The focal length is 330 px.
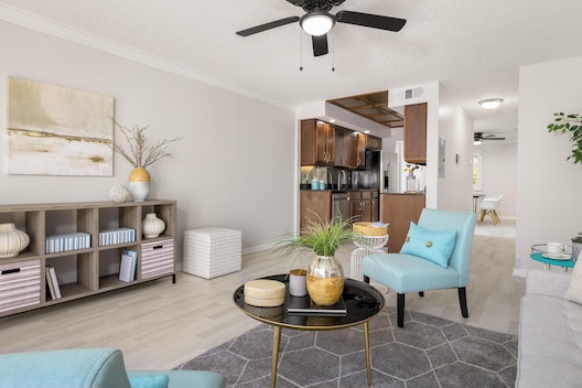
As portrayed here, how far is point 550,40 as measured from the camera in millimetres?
3227

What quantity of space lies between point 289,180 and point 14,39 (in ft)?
13.2

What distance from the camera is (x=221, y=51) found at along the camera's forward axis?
3.64 m

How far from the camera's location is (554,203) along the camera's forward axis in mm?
3821

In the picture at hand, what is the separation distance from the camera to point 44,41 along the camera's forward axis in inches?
118

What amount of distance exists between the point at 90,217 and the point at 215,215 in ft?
5.76

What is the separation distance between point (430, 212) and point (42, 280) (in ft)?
10.9

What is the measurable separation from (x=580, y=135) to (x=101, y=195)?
4.84 m

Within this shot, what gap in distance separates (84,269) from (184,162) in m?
1.62

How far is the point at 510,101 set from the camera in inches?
224

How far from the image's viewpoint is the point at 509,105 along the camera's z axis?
5.91m

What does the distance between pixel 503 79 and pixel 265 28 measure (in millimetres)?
3642

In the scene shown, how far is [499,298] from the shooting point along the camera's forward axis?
3.20 metres

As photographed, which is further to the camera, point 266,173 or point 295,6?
point 266,173

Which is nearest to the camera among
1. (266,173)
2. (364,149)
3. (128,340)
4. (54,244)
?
(128,340)

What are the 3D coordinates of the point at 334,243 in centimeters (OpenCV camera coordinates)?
(23, 25, 173)

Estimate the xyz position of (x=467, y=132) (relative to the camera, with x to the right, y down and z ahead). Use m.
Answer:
(3.56, -1.24, 6.68)

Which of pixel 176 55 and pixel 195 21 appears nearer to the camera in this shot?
pixel 195 21

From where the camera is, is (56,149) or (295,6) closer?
(295,6)

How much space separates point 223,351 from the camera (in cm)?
217

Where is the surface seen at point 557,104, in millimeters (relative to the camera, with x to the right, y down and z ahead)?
(3060, -1034, 3791)

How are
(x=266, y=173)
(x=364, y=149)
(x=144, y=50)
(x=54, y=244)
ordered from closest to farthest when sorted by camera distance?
(x=54, y=244) → (x=144, y=50) → (x=266, y=173) → (x=364, y=149)

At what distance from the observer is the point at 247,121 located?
505 centimetres
